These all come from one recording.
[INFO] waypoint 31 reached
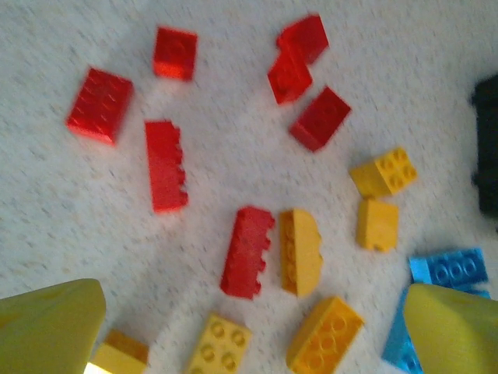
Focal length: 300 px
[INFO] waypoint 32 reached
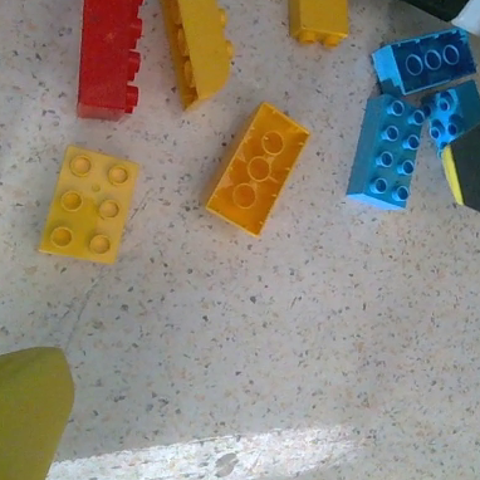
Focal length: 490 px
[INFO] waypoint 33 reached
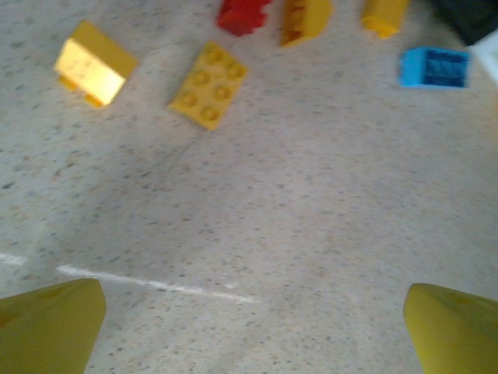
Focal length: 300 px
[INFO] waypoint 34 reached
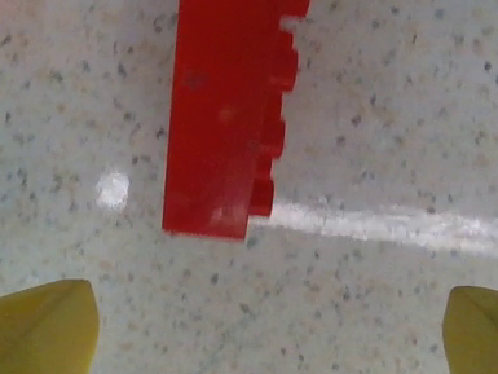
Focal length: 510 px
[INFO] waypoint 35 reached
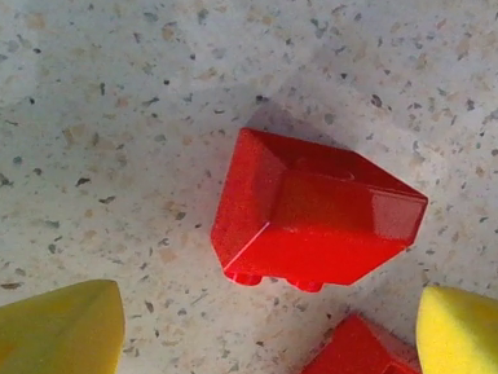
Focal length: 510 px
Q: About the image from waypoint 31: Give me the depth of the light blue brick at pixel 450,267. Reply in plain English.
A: Relative to the camera, the light blue brick at pixel 450,267 sits at a depth of 26.2 cm.
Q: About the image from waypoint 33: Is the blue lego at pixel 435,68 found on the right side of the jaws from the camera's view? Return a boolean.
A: true
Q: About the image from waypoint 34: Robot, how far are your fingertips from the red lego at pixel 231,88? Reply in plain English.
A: The red lego at pixel 231,88 sits 4.3 cm from the gripper's fingertips.
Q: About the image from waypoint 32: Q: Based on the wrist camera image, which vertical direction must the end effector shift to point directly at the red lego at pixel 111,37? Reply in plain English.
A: To point right at the red lego at pixel 111,37, the image-frame shift for the gripper is up.
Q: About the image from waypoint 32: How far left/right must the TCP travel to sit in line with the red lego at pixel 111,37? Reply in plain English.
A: To line the gripper up with the red lego at pixel 111,37, it needs to move 8.9 cm left.
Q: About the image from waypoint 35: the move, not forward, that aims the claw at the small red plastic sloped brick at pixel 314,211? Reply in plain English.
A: In the wrist camera view, aligning the jaws with the small red plastic sloped brick at pixel 314,211 takes a move of 0.9 cm right and 1.4 cm up.
